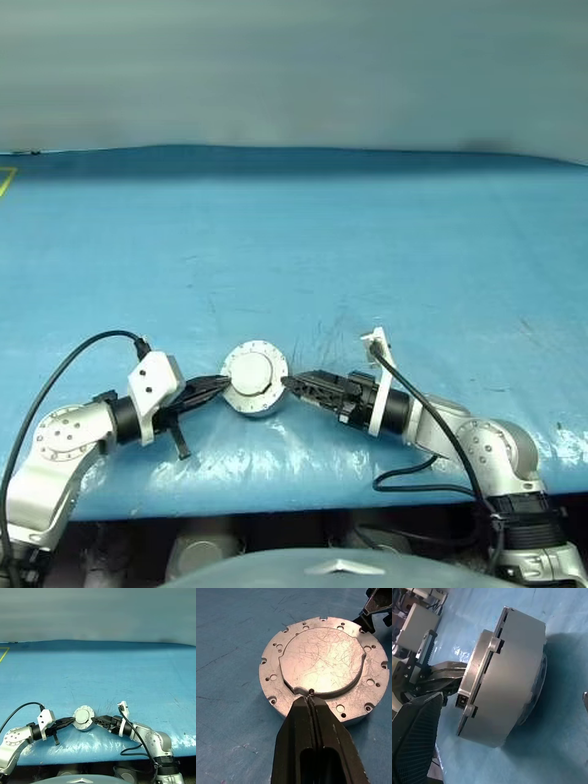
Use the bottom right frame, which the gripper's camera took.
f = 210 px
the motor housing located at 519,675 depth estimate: 11.7 centimetres
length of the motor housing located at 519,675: 8.7 centimetres
